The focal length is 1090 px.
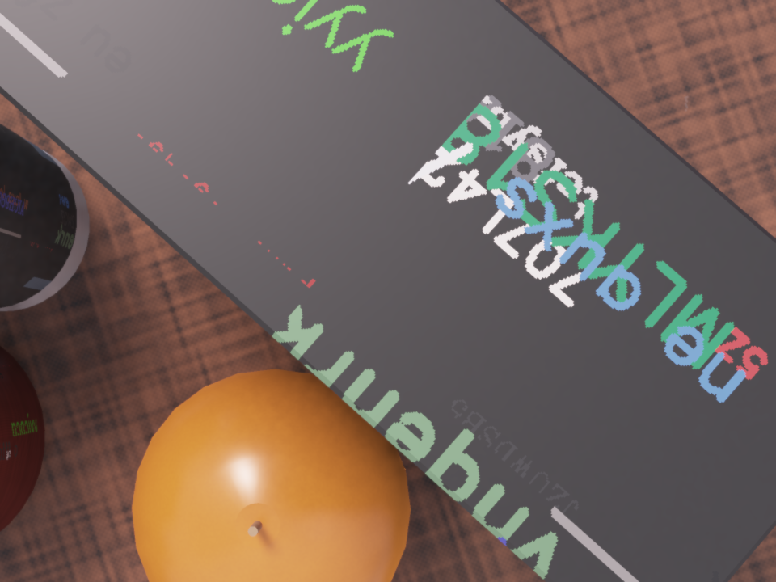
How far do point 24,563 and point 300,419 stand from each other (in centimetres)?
12.8

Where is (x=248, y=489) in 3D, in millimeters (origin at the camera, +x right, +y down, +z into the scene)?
(-37, 53, 289)

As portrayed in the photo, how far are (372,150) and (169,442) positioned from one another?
173 mm

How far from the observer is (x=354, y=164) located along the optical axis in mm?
154

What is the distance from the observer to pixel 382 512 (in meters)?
0.302

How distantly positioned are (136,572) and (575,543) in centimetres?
24.5

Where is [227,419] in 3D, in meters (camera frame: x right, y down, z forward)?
(-0.044, 0.035, 0.300)

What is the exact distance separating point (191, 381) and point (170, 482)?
0.241ft

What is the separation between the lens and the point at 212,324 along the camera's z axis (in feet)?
1.205

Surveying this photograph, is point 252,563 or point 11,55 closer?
point 11,55

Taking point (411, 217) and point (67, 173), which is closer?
point (411, 217)

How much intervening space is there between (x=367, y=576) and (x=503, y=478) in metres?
0.160

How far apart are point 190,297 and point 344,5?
22.5 centimetres

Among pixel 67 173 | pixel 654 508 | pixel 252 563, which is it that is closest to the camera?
pixel 654 508

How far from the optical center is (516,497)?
151mm

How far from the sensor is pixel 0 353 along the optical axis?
1.155 feet

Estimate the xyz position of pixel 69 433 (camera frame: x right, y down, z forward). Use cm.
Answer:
(-10.7, 4.8, 36.5)

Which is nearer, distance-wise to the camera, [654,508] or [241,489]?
[654,508]

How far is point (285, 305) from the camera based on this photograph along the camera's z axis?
15.3 cm

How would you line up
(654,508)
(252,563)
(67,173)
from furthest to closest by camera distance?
(67,173), (252,563), (654,508)

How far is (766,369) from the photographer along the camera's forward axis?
0.499ft

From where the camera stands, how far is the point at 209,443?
0.296 meters

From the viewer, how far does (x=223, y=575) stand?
28.9 centimetres
